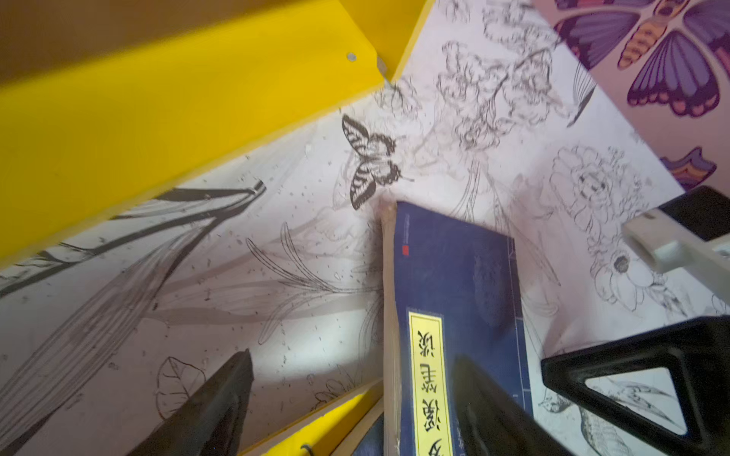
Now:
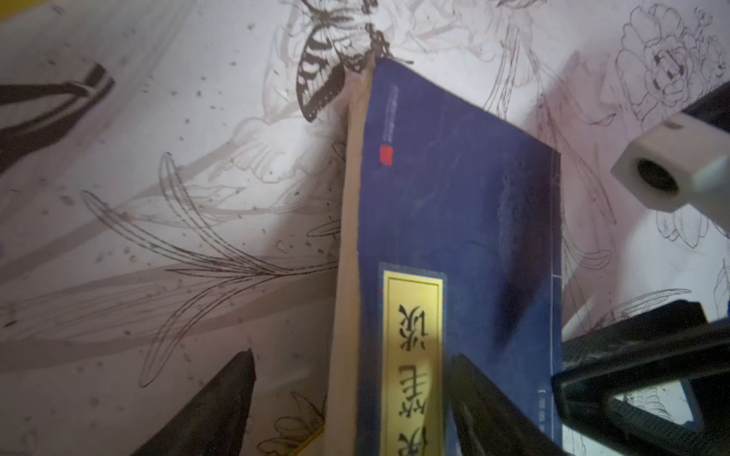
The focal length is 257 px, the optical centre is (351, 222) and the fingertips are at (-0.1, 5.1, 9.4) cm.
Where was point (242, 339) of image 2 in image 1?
[312, 326]
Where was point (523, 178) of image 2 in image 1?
[488, 256]
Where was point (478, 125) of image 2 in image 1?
[456, 228]
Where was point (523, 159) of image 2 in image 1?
[487, 244]
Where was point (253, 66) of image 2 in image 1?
[329, 182]
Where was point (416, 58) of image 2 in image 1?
[416, 178]
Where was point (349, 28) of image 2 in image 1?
[379, 163]
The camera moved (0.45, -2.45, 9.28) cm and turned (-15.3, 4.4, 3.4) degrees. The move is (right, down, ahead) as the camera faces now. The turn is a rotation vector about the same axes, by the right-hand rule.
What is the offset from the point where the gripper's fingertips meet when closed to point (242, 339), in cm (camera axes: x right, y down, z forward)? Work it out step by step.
Match in image 1: (312, 326)
Lens distortion: small
Corrected for the turn = (312, 326) rotated by (15.3, -4.4, -3.4) degrees = (299, 256)
Shift in y = 256 − 339 = -83 px
Pixels from centre = 256 − 222 = 34 px
Depth = (focal length × move down − pixels from centre × move ahead) / shift = (257 × (-2.45) − 34 × 9.28) / (-83) = (-629.65 − 315.52) / (-83) = -945.17 / (-83) = 11.4 cm
Right of the camera ≈ -4.8 cm
Down from the camera ≈ 4.9 cm
Offset = (right, down, depth) − fingertips = (-4.8, 4.9, 11.4) − (-0.1, 5.1, 9.4) = (-4.7, -0.2, 2.0) cm
Between the fingers? no
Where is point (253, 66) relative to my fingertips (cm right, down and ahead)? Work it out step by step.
Match in image 1: (329, 182)
Lens distortion: small
Corrected for the turn = (329, 182) rotated by (15.3, -4.4, -3.4) degrees = (301, 108)
Shift in x = 301 − 253 = 48 px
Pixels from centre = 301 − 351 = -50 px
Depth = (focal length × move right − pixels from centre × move ahead) / shift = (257 × 0.45 − (-50) × 9.28) / 48 = (115.65 − (-464)) / 48 = 579.65 / 48 = 12.1 cm
Right of the camera ≈ -4.6 cm
Down from the camera ≈ -6.9 cm
Offset = (right, down, depth) − fingertips = (-4.6, -6.9, 12.1) − (-0.1, 5.1, 9.4) = (-4.5, -12.0, 2.7) cm
Between the fingers? no
